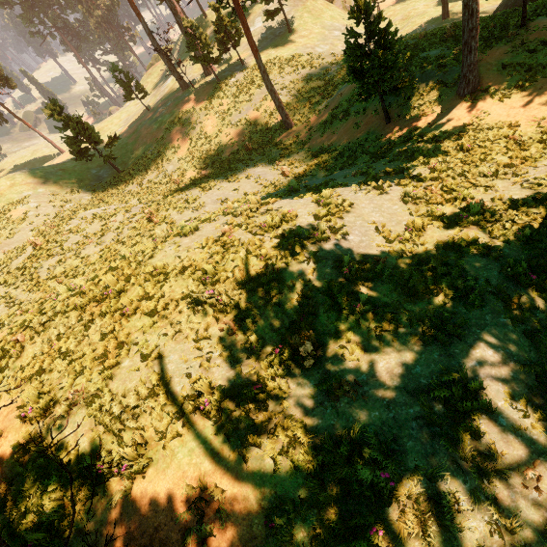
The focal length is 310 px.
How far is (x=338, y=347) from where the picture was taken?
6240 mm

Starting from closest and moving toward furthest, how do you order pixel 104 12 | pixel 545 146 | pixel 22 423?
pixel 22 423 → pixel 545 146 → pixel 104 12

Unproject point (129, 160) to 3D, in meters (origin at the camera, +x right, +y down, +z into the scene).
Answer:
(-16.68, -13.15, 35.56)

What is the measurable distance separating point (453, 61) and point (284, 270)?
53.6 ft

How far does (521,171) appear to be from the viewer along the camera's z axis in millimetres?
9834

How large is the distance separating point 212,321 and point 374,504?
14.4 ft

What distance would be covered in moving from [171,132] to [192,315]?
3258cm

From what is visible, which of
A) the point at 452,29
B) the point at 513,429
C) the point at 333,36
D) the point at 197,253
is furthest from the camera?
the point at 333,36

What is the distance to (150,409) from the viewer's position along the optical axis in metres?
5.86

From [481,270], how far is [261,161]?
20072 millimetres

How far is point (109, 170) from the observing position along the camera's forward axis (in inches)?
1400

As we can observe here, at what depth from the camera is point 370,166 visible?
14000 millimetres

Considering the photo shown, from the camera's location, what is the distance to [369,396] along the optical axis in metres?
5.20

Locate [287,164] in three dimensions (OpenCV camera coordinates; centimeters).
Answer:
(105, -795, 2214)

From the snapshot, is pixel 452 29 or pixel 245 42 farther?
pixel 245 42

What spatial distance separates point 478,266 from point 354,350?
362 cm

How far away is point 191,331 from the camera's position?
692 centimetres

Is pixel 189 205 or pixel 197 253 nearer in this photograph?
pixel 197 253

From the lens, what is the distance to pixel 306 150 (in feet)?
75.8

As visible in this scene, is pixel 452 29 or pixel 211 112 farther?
pixel 211 112

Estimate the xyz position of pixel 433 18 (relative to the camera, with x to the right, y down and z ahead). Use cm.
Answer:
(1833, -2920, 3416)

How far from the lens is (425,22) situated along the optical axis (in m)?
34.1

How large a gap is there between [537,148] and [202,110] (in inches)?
1198
